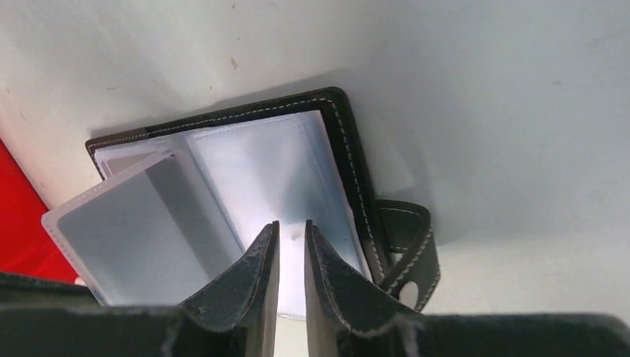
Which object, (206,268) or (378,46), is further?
(206,268)

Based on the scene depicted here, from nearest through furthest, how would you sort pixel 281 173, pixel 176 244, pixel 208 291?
pixel 208 291
pixel 281 173
pixel 176 244

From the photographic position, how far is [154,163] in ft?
0.543

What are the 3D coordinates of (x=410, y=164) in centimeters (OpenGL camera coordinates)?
(3.0, 0.4, -12.8)

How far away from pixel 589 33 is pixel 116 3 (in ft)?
0.518

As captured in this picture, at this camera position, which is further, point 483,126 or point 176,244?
point 176,244

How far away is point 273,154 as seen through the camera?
145 millimetres

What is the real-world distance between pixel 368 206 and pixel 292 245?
0.043m

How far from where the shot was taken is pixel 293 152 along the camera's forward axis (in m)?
0.140

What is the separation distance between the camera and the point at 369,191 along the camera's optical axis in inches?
5.28

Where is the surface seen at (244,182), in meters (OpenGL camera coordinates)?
(-0.028, -0.002, -0.160)

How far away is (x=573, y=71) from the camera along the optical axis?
3.80 inches

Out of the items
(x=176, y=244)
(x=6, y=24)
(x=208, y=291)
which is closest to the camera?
(x=208, y=291)

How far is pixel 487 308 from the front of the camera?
14.0 cm

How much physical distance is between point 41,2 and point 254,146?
128mm

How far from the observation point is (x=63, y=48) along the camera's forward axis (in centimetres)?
18.6

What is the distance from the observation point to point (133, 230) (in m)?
0.155

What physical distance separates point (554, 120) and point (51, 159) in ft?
0.888

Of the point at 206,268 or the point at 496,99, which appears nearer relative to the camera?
the point at 496,99

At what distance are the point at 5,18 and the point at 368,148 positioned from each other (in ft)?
0.664

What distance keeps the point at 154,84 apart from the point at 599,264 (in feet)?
0.556

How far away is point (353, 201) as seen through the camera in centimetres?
13.7

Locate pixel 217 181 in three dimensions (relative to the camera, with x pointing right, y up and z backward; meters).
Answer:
(-0.041, -0.001, -0.167)
